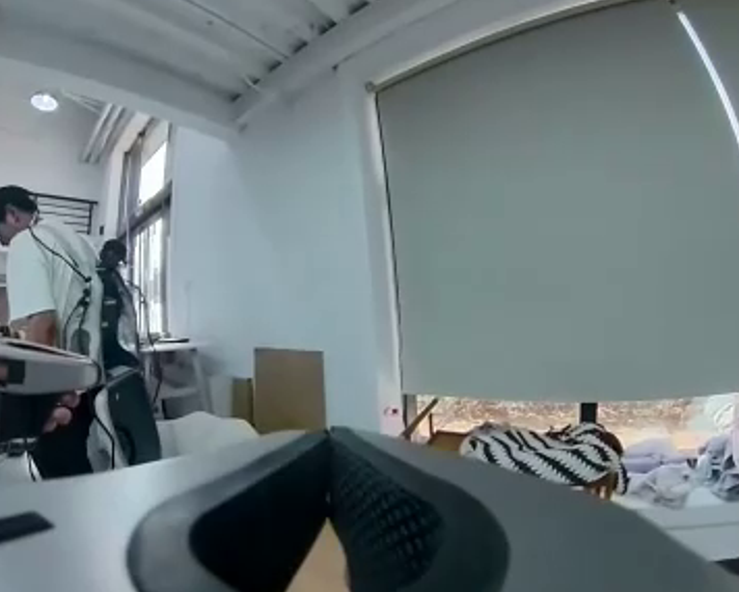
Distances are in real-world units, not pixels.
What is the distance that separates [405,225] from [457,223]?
0.29 m

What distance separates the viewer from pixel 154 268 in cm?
384.6

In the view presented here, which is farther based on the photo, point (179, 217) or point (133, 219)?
point (133, 219)

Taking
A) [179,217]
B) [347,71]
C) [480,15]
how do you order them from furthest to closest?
[179,217] → [347,71] → [480,15]

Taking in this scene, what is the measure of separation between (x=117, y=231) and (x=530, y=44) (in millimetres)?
6976

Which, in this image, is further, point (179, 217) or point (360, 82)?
point (179, 217)

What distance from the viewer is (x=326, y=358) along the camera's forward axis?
1.71 metres

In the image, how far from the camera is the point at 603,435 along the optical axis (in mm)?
869

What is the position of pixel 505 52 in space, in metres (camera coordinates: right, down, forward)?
(0.726, -1.219, 1.294)

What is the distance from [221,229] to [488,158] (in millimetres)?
2003

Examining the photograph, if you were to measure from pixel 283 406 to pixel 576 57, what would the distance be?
2.49 metres

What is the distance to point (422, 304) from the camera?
1618mm

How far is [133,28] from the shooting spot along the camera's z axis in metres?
1.15

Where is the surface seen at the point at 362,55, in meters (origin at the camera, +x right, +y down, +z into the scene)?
(-0.013, -1.403, 1.542)

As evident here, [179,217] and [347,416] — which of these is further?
[179,217]

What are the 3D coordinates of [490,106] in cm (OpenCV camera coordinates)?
(62.2, -92.5, 137.0)

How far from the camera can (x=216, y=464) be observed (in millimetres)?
77

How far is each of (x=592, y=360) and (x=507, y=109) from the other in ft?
3.95

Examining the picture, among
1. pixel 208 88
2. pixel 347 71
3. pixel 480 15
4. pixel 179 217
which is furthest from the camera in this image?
pixel 179 217

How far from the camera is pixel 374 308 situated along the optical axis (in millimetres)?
1554

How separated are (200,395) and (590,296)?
2372mm

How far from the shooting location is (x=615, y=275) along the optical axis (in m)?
1.13

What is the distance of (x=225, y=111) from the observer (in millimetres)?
2031
